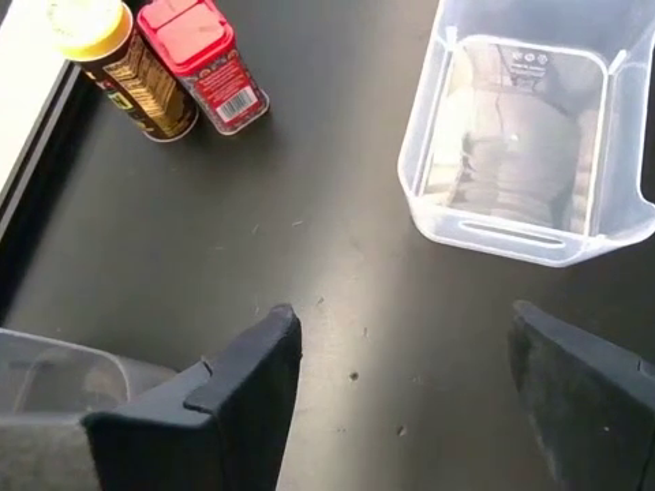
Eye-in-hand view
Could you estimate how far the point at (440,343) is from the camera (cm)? 28.9
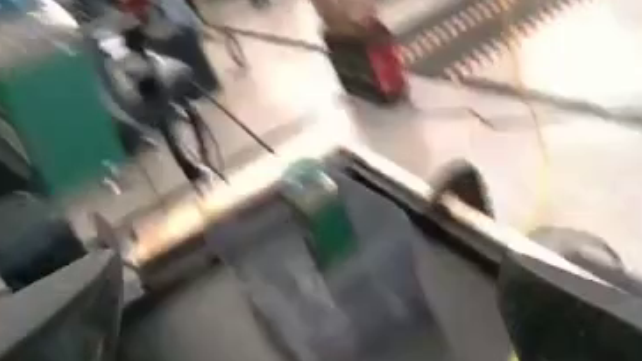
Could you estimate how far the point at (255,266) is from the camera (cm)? 59.6
